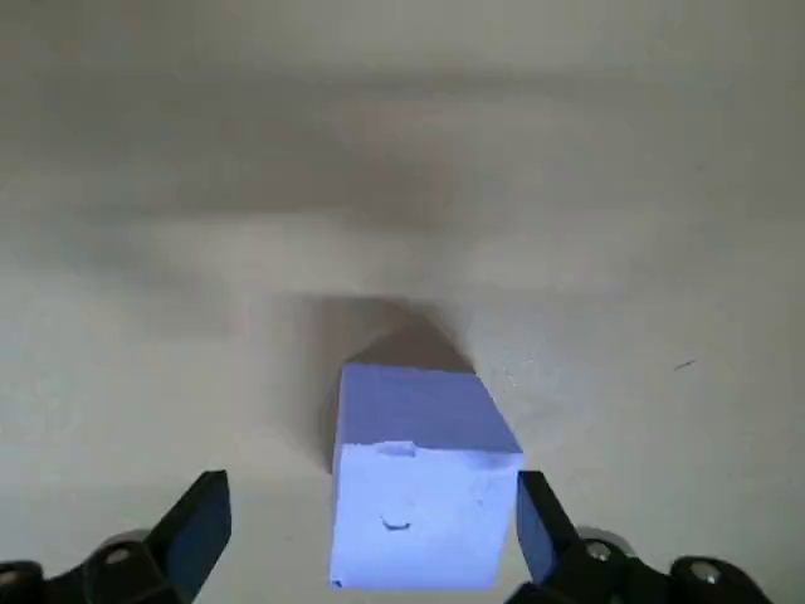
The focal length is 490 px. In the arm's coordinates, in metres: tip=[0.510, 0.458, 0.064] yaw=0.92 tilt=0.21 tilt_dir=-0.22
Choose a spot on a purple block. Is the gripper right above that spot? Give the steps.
Purple block: pixel (429, 458)
Spot straight below the gripper: (377, 474)
Gap right in the image ≈ 0.016 m
Gap up in the image ≈ 0.009 m
Image right, in the arm's axes = (cos(yaw), sin(yaw)) = (cos(0.92), sin(0.92)) = (0.606, 0.796)
Image up, in the arm's axes = (-sin(yaw), cos(yaw)) = (-0.796, 0.606)
Move = gap right × image right + gap up × image up = 0.016 × (0.606, 0.796) + 0.009 × (-0.796, 0.606) = (0.003, 0.018) m
Target = tip + move = (0.510, 0.458) + (0.003, 0.018) = (0.513, 0.476) m
Length of the move = √(0.003² + 0.018²) = 0.018 m
Lined up (within 0.02 m)? 0.018 < 0.02, so yes
